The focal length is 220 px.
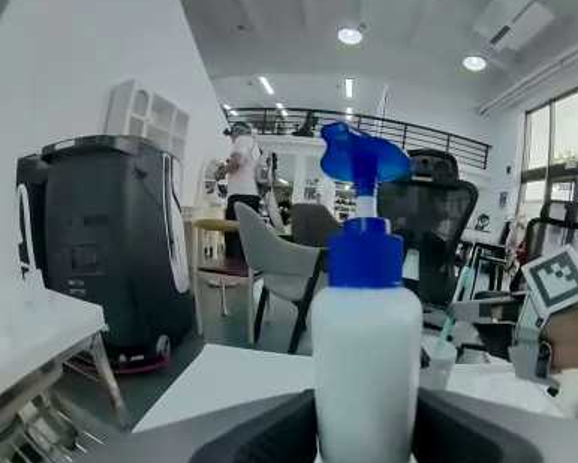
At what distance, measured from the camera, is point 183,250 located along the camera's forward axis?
1.371m

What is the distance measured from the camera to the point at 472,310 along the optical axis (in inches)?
8.38

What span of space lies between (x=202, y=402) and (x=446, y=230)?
1137 millimetres

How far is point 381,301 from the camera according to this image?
0.245 ft

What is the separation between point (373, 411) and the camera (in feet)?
0.211

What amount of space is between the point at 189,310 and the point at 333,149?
150.2 cm

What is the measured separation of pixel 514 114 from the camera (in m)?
3.602

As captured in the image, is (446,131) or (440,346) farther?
(446,131)

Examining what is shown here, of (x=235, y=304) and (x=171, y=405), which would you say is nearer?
(x=171, y=405)

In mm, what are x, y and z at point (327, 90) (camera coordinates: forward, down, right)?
(5830, -3839, 821)

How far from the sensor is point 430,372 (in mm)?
238

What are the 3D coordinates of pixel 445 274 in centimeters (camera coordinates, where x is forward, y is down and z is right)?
(94.9, 20.1, 78.8)

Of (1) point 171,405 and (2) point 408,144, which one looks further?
(2) point 408,144

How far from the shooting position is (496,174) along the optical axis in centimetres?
412.2

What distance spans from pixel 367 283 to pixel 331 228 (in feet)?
3.602

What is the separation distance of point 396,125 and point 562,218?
543.5cm

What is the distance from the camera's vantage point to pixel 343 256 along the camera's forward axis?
0.088m
